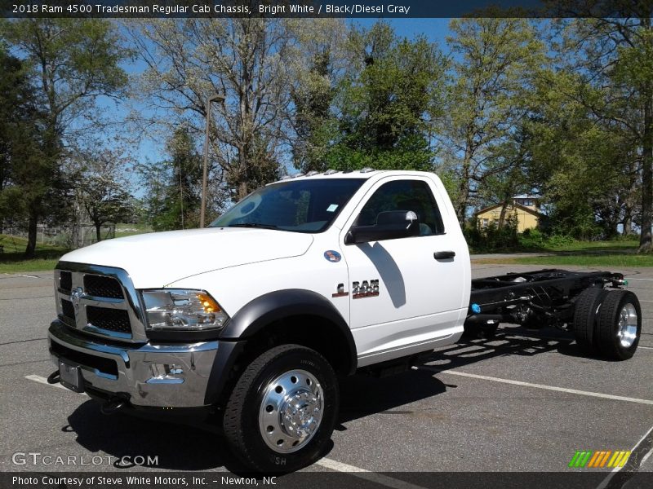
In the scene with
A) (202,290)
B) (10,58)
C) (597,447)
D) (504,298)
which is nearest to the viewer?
(202,290)

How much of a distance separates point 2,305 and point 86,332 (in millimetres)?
9499

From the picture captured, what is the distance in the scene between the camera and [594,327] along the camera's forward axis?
266 inches

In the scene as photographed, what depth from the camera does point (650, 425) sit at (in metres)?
4.68

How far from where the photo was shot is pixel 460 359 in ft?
23.2

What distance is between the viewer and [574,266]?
23172 mm

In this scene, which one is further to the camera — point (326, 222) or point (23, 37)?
point (23, 37)

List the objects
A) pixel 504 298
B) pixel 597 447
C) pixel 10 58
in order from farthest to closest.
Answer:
pixel 10 58 > pixel 504 298 > pixel 597 447

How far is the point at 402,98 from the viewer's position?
3784 cm

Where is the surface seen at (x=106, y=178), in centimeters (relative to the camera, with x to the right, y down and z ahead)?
(-1606, -486, 4262)

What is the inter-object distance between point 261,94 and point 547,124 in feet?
60.2

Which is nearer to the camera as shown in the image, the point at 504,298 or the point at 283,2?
the point at 504,298

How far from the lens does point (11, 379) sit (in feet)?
19.6

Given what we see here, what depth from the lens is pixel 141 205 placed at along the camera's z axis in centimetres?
4744

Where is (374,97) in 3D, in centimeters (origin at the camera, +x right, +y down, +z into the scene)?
(310, -957, 3794)

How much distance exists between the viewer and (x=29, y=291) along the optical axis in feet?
48.9

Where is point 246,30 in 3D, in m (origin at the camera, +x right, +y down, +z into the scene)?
(-4.47, -11.90, 32.44)

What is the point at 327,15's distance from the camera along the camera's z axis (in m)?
34.5

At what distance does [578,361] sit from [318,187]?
410cm

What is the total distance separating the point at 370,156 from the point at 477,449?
33821 mm

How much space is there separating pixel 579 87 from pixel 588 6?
4440mm

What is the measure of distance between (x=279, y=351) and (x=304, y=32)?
3200 centimetres

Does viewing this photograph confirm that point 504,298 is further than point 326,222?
Yes
